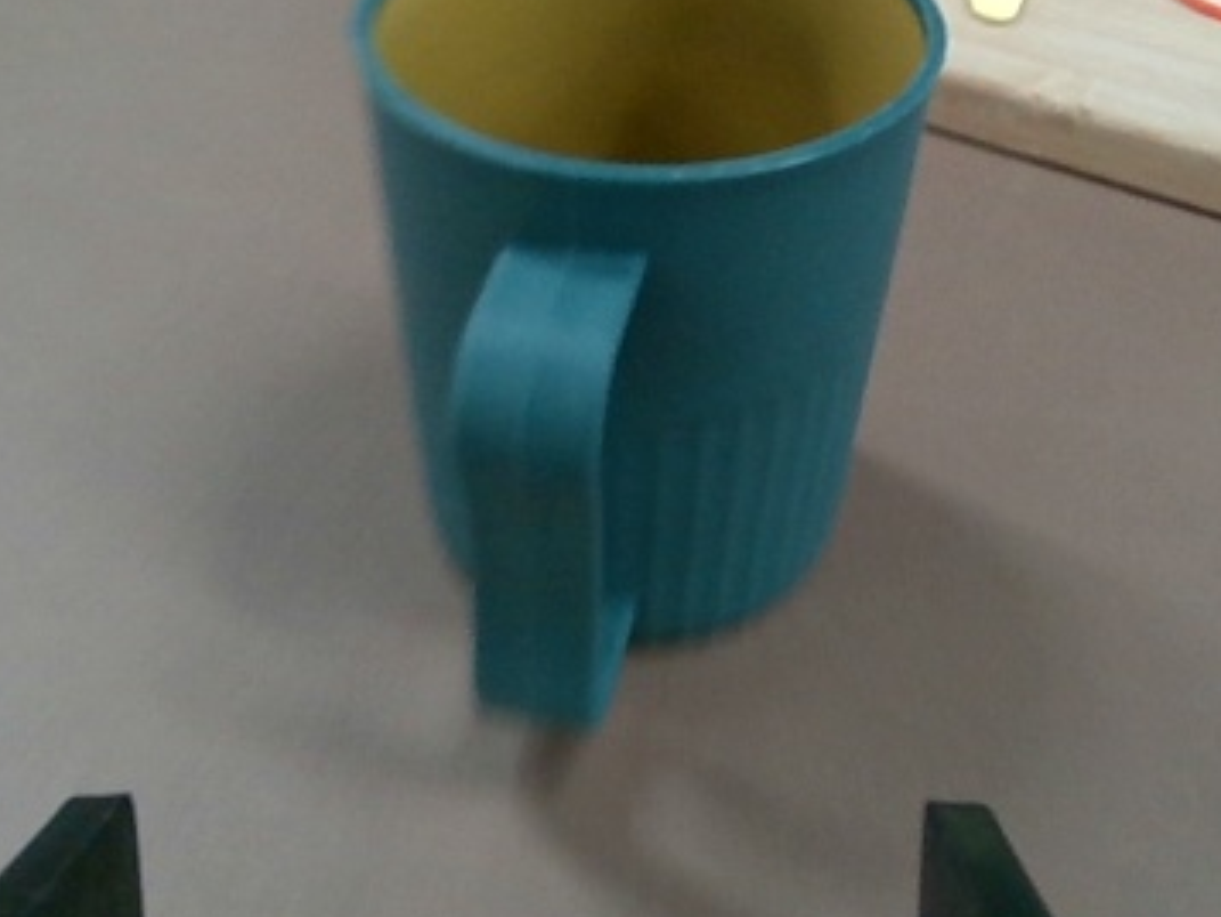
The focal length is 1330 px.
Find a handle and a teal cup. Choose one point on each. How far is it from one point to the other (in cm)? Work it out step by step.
Handle: pixel (545, 330), depth ≈ 15.3 cm
Teal cup: pixel (651, 104), depth ≈ 23.0 cm
Difference across the image ≈ 4.4 cm
Depth difference = 23.0 − 15.3 = 7.7 cm
Total distance = √(difference across the image² + depth difference²) = √(4.4² + 7.7²) = 8.9 cm
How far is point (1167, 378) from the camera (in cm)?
27.5
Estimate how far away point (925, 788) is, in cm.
20.3
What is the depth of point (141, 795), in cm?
20.1
